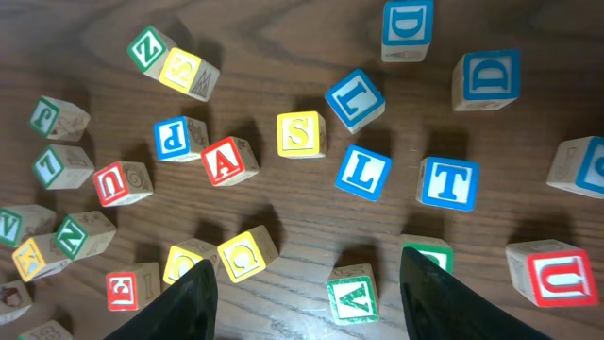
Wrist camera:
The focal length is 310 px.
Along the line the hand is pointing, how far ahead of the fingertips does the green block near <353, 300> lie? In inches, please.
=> 2.9 in
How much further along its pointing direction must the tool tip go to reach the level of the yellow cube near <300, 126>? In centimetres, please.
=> 13.5 cm
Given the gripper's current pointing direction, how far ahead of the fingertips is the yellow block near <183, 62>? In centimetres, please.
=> 17.9 cm
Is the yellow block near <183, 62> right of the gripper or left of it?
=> Left
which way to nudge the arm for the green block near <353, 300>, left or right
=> Right
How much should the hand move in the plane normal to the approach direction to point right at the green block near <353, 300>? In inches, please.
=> 1.4 in right, 3.6 in down
